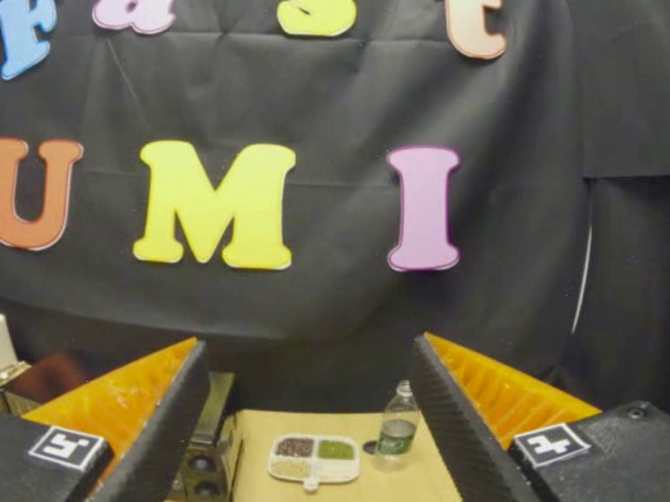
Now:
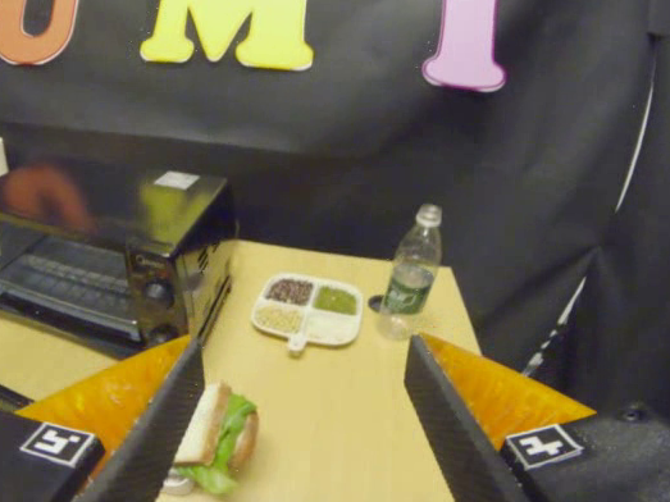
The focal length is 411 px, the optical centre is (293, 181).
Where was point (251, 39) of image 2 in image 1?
[235, 242]
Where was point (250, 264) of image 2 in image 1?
[257, 429]
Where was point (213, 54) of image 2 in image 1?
[201, 256]
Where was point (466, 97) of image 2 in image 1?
[426, 275]
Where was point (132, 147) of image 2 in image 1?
[133, 338]
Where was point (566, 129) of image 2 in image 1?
[516, 282]
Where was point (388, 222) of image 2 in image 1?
[370, 384]
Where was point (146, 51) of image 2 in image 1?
[139, 251]
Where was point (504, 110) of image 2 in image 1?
[460, 277]
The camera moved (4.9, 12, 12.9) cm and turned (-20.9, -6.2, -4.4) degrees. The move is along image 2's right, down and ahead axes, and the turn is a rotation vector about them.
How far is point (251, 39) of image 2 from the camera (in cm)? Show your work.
Match in image 1: (235, 242)
Lens distortion: too large to triangulate
Estimated depth ≈ 71.1 cm
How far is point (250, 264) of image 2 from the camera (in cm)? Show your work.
Match in image 1: (257, 429)
Lens distortion: too large to triangulate
Estimated depth ≈ 66.4 cm
